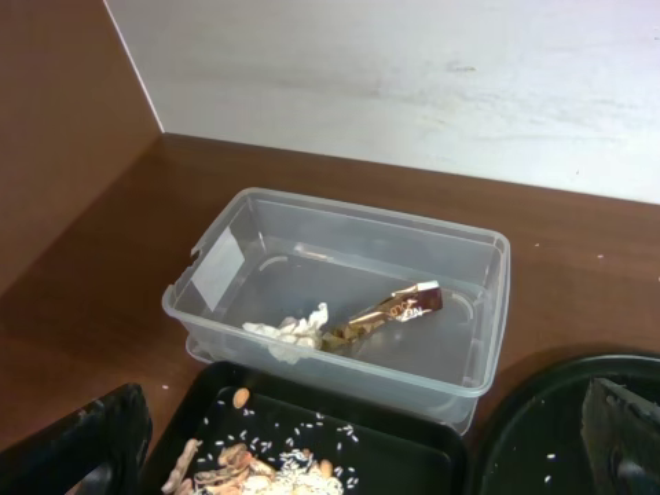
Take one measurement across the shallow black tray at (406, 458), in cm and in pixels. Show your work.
True span ≈ 26.5 cm
Opposite edges: (167, 429), (450, 429)
Apparent span = 450 − 167 = 283 px
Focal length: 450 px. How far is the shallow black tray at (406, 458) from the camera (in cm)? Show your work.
Depth = focal length × true span ÷ apparent span = 450 × 26.5 ÷ 283 = 42.1 cm
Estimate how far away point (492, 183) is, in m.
0.68
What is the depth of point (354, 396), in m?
0.42
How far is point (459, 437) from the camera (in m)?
0.40
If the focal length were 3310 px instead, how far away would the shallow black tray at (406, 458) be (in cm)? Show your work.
Depth = focal length × true span ÷ apparent span = 3310 × 26.5 ÷ 283 = 309.9 cm
